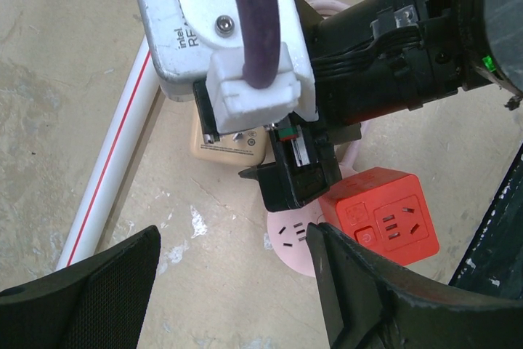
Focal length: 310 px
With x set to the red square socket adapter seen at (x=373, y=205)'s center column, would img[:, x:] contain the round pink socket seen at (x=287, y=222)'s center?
No
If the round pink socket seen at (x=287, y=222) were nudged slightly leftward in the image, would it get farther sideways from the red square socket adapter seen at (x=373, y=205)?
Yes
